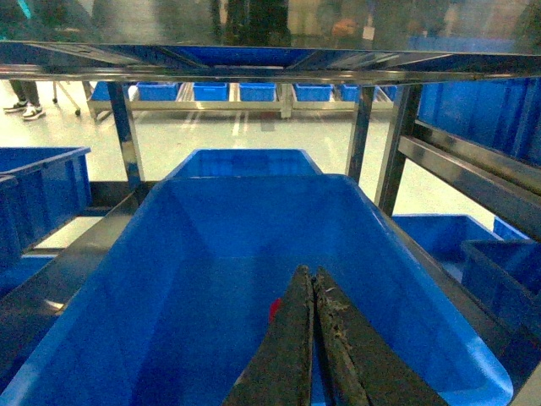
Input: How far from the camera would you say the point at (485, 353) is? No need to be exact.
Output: 24 centimetres.
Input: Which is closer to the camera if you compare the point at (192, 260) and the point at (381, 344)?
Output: The point at (381, 344).
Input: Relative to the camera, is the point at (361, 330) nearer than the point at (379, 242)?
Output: Yep.
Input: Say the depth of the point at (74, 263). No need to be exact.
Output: 65 centimetres.
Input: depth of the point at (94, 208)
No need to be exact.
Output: 101 centimetres.
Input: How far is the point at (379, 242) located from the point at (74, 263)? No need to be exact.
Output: 57 centimetres.
